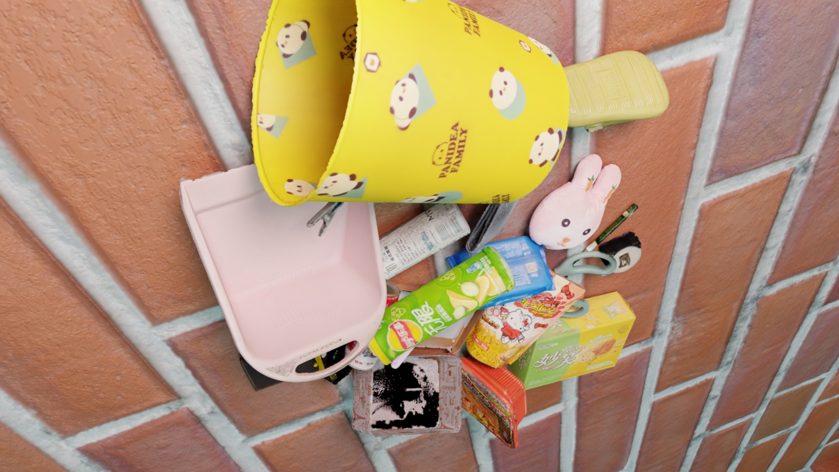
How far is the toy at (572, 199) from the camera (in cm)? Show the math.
Opposite edges: (616, 165), (539, 244)
Real span ≈ 16.6 cm
Span in pixels = √((616 − 539)² + (244 − 165)²) = 110 px
Focal length ≈ 600 px
Depth = focal length × real span / span in pixels = 600 × 16.6 / 110 = 90.5 cm
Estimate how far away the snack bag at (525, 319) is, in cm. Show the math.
Opposite edges: (475, 359), (561, 276)
Real span ≈ 20.2 cm
Span in pixels = √((561 − 475)² + (359 − 276)²) = 120 px
Depth = focal length × real span / span in pixels = 600 × 20.2 / 120 = 101.0 cm
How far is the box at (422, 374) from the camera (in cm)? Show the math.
Opposite edges: (352, 372), (461, 372)
Real span ≈ 18.2 cm
Span in pixels = 461 − 352 = 109 px
Depth = focal length × real span / span in pixels = 600 × 18.2 / 109 = 100.2 cm
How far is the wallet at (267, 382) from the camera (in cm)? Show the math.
Opposite edges: (241, 365), (318, 368)
Real span ≈ 12.4 cm
Span in pixels = √((318 − 241)² + (368 − 365)²) = 77 px
Depth = focal length × real span / span in pixels = 600 × 12.4 / 77 = 96.6 cm
